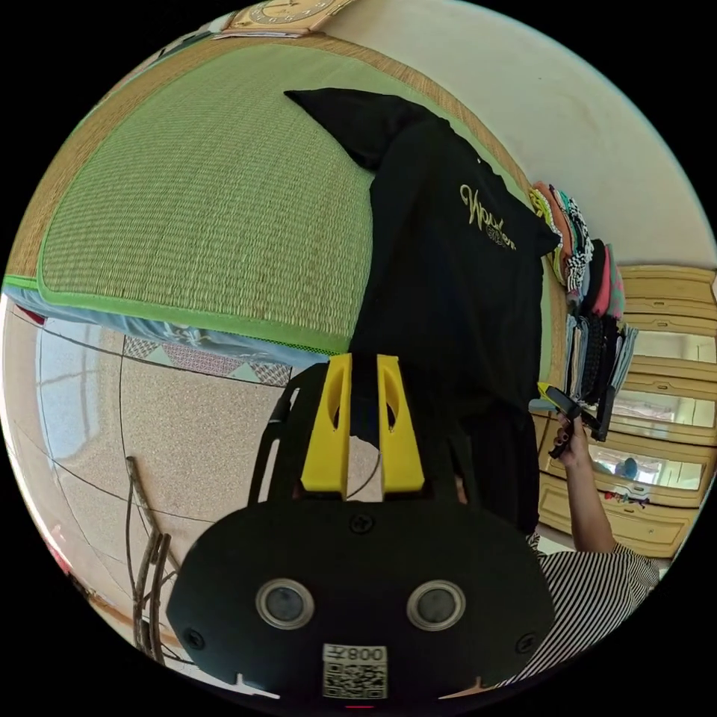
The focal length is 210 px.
Input: Please estimate how far pixel (181, 323) lies from pixel (444, 195). I need it in cm. A rough figure will do. Leave out the unit.
Output: 37
Input: What's farther from the viewpoint: pixel (444, 195) or pixel (364, 476)?
Output: pixel (364, 476)
Input: Who is nearer to the camera, pixel (413, 304) or pixel (181, 323)?
Output: pixel (181, 323)
Input: does pixel (223, 310) exceed 7 cm in distance from the camera
Output: yep
Input: Has pixel (222, 234) got more than 33 cm of space between it and the camera?
Output: nope
Input: From this vantage point, how far off is pixel (190, 253)? I need it in cm. A rough figure will do. Leave out the unit.
Output: 12
